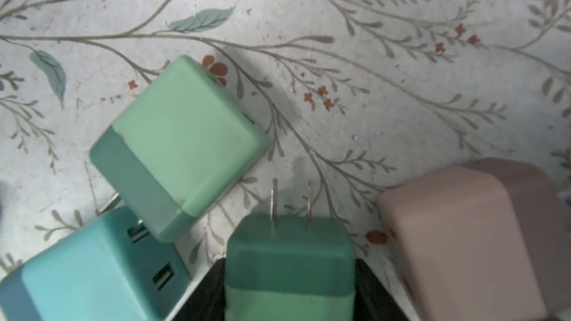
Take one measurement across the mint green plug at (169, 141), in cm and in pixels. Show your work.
Real size ≈ 4.0 cm
Edge pixels: (131, 103), (223, 195)
Size in the image = √((223 − 131)² + (195 − 103)²) = 130 px
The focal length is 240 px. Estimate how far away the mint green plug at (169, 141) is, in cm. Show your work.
Distance from the camera = focal length × real size ÷ size in the image = 240 × 4.0 ÷ 130 = 7.4 cm
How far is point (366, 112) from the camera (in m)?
0.098
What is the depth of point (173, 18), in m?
0.104
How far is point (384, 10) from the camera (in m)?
0.098
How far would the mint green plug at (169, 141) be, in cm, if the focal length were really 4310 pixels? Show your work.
Distance from the camera = focal length × real size ÷ size in the image = 4310 × 4.0 ÷ 130 = 132.6 cm
